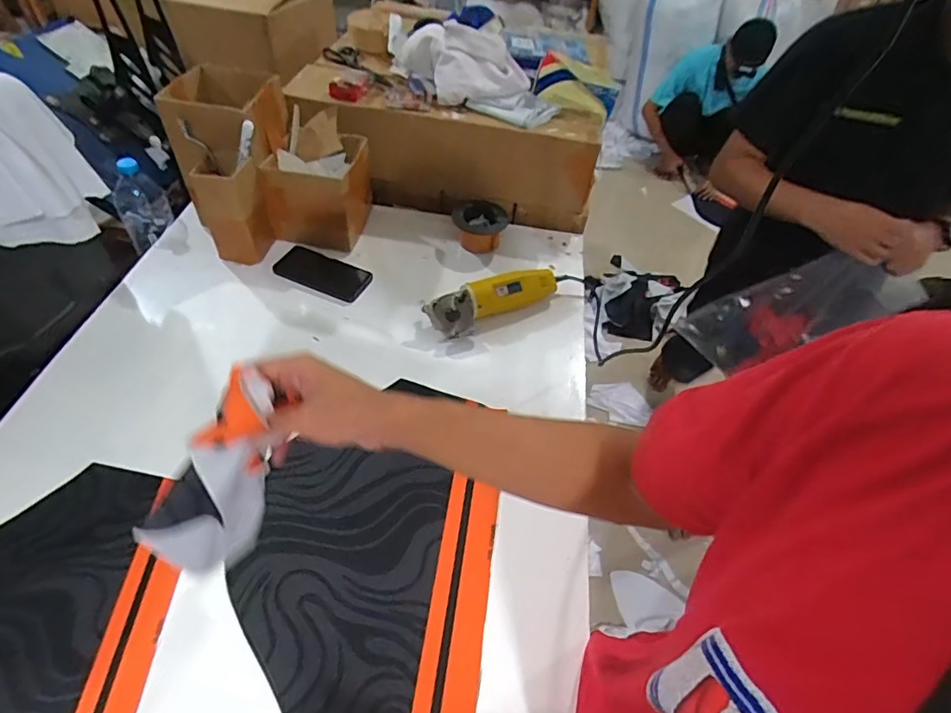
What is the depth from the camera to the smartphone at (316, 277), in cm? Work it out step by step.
Opposite edges: (281, 258), (364, 290)
True size parallel to the image plane ≈ 16.5 cm
Size in the image = √((364 − 281)² + (290 − 258)²) = 89 px
Focal length ≈ 530 px
Depth = focal length × true size / size in the image = 530 × 16.5 / 89 = 98.3 cm
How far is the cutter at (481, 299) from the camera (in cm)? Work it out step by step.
Opposite edges: (431, 323), (553, 272)
True size parallel to the image plane ≈ 23.0 cm
Size in the image = √((553 − 431)² + (323 − 272)²) = 132 px
Depth = focal length × true size / size in the image = 530 × 23.0 / 132 = 92.3 cm
